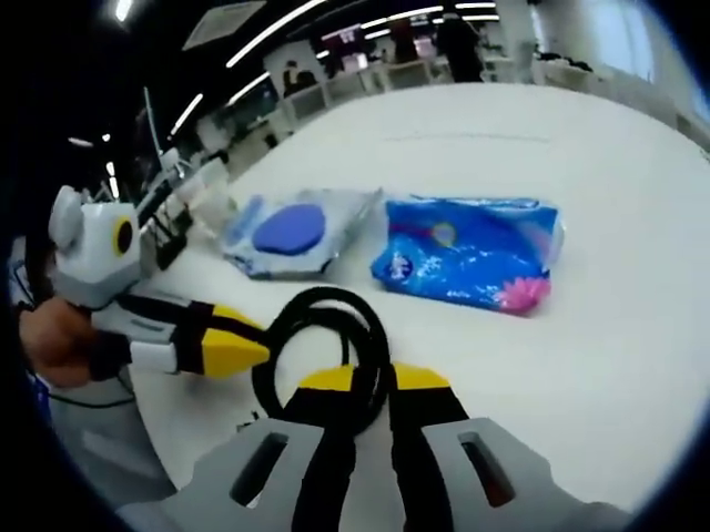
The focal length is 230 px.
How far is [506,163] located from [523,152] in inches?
1.85

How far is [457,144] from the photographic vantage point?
11.48 inches

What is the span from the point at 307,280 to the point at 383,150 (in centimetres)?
25.6

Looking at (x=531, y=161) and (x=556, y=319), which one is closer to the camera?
(x=556, y=319)

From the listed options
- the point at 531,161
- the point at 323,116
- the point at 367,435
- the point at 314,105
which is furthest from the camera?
the point at 314,105

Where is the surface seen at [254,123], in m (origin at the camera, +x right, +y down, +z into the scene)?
(-2.140, -2.617, 3.620)

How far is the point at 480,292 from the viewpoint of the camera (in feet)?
0.45

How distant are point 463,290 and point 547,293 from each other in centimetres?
5.7

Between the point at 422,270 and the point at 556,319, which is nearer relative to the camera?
the point at 556,319

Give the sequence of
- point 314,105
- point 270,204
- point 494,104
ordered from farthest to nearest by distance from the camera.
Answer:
point 314,105 > point 494,104 > point 270,204

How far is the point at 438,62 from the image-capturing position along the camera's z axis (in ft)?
5.81

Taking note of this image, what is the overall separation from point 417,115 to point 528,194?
36.7cm

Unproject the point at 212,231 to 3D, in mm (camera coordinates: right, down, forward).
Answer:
(-227, -42, 295)

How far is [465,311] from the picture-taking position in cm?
13.7

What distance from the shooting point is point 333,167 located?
0.36m

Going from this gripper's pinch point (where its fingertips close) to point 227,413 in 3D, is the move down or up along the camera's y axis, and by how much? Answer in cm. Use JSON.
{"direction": "down", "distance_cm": 6.8}

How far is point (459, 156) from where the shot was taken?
0.27 m

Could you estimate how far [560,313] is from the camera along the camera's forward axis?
4.27 inches

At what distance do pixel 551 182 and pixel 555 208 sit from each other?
0.11 metres

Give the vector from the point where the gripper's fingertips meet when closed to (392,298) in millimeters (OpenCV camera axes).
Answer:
(7, -28, 36)

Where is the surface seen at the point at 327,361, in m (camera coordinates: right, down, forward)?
(-0.025, 0.068, 0.145)

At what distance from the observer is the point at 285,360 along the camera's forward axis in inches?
6.09

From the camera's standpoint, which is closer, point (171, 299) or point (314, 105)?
point (171, 299)

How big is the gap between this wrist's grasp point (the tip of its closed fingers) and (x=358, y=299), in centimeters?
4.4

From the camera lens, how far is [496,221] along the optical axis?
14.7 centimetres

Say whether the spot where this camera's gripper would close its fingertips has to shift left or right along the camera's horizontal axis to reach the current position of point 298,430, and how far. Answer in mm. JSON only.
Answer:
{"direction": "left", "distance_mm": 30}

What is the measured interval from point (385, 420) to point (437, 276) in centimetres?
9.9
